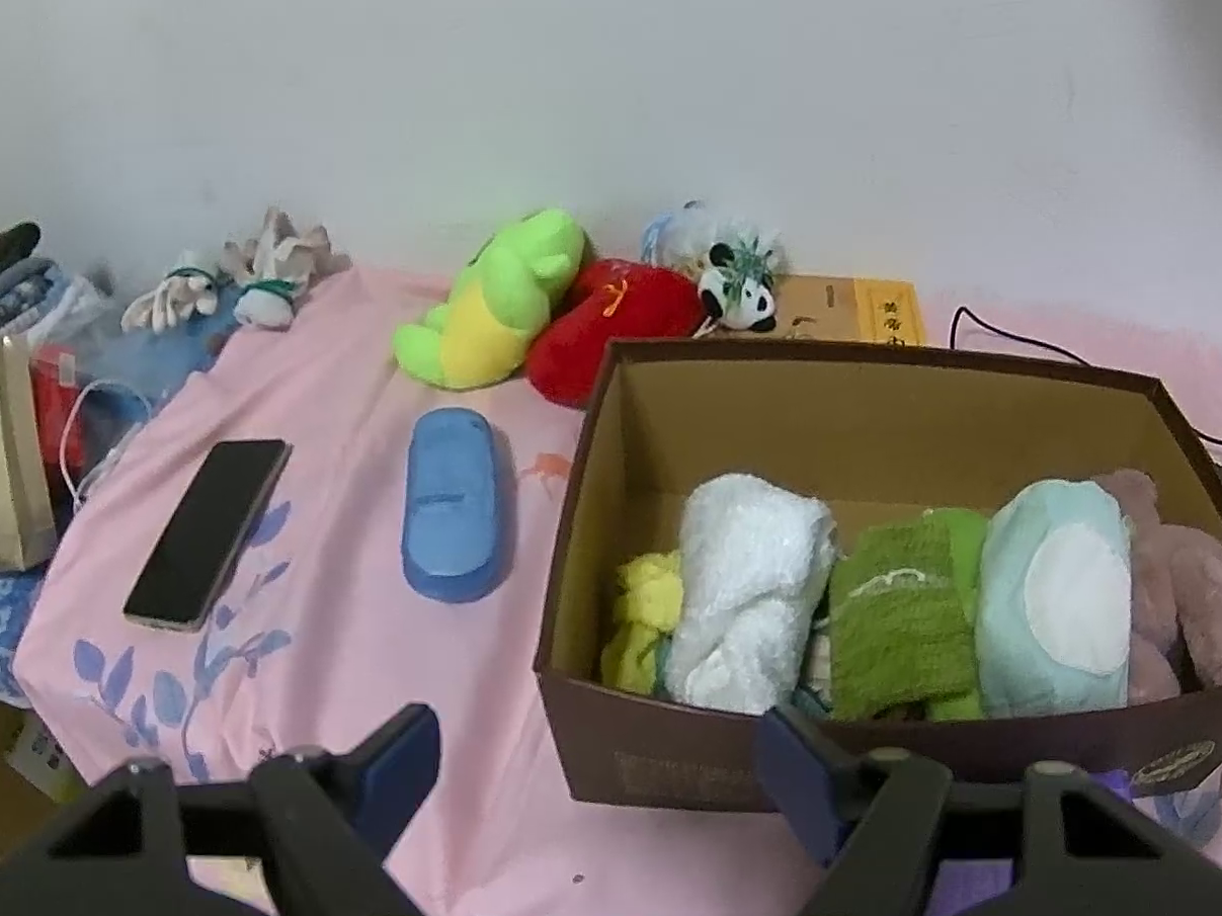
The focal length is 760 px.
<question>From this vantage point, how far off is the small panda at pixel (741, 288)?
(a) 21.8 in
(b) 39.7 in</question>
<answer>a</answer>
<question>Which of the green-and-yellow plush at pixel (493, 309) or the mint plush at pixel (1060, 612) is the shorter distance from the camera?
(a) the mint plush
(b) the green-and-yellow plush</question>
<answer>a</answer>
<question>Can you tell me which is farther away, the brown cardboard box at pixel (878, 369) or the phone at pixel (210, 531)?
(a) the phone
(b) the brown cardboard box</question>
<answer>a</answer>
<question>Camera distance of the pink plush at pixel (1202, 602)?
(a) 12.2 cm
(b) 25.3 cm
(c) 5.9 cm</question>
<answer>b</answer>
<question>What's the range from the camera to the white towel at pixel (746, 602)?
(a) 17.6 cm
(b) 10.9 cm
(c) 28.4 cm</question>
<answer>c</answer>
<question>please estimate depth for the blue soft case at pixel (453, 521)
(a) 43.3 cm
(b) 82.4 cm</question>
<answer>a</answer>
